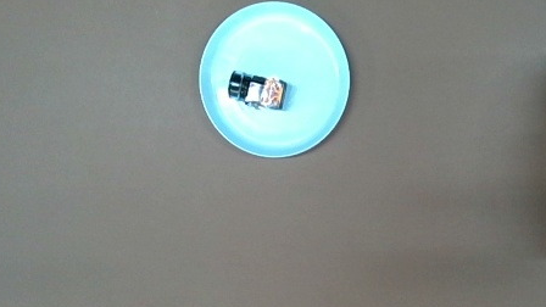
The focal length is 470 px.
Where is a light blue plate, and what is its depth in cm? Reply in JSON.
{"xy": [269, 39], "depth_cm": 57.8}
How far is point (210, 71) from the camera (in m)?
0.58
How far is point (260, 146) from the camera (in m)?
0.60
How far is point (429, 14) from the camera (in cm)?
57.1
